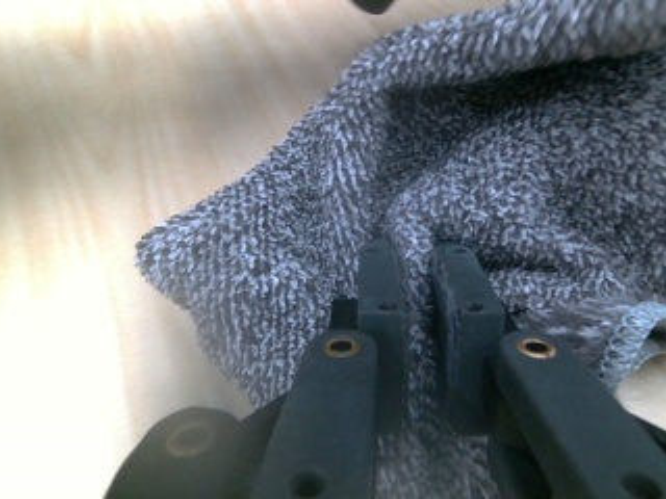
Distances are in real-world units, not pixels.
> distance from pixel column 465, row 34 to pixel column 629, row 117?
Taking depth into account, pixel column 465, row 34 and pixel column 629, row 117 are 4.1 centimetres apart.
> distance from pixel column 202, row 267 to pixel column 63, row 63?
Taking depth into account, pixel column 202, row 267 and pixel column 63, row 63 are 16.9 centimetres apart.
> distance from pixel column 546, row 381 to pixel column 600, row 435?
Taking depth into account, pixel column 546, row 381 and pixel column 600, row 435 are 1.1 centimetres apart.
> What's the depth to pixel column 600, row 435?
Looking through the camera, pixel column 600, row 435 is about 5.0 centimetres away.
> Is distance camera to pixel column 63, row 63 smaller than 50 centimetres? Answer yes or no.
Yes.
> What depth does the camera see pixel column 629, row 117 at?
The estimated depth of pixel column 629, row 117 from the camera is 9.3 centimetres.
